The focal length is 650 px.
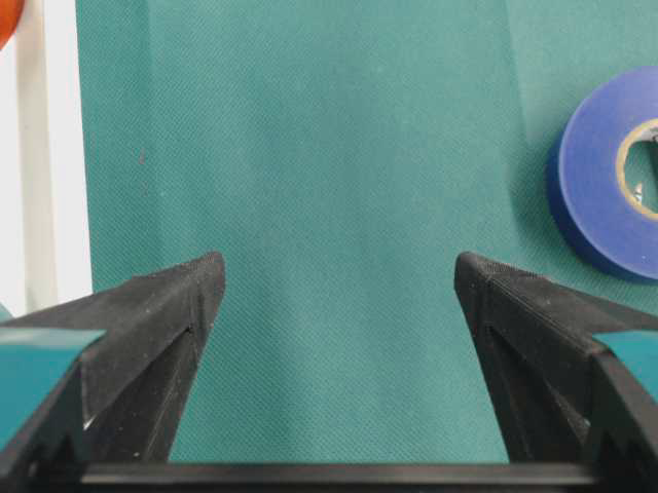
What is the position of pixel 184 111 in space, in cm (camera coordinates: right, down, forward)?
(-5.2, -5.0, 25.2)

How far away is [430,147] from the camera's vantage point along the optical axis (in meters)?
0.244

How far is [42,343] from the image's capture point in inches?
3.91

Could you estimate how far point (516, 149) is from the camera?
0.241 meters

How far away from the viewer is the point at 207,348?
0.236m

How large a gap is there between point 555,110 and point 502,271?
0.418ft

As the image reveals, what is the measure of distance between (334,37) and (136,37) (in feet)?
0.258

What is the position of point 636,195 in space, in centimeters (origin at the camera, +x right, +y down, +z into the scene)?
(11.5, -1.7, 23.5)

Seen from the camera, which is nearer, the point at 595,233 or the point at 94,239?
the point at 595,233

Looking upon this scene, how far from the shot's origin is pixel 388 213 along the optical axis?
241 millimetres

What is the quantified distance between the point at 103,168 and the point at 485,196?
0.473 ft

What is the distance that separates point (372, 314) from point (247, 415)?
0.057m

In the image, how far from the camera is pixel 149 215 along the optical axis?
0.807 feet

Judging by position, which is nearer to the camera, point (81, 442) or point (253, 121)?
point (81, 442)

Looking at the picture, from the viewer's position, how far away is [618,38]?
0.805 feet

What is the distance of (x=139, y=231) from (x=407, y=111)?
0.362 ft

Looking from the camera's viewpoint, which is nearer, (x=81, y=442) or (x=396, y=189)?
(x=81, y=442)

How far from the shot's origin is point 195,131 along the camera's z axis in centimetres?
25.0

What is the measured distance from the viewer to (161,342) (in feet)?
0.413

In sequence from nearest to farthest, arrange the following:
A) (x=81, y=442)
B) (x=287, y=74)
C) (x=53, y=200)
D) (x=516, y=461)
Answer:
(x=81, y=442) → (x=516, y=461) → (x=53, y=200) → (x=287, y=74)

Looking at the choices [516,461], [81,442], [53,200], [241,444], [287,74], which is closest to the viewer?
[81,442]

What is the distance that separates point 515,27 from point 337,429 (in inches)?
6.46

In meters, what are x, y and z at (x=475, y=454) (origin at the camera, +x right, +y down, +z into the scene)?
(0.054, 0.073, 0.225)
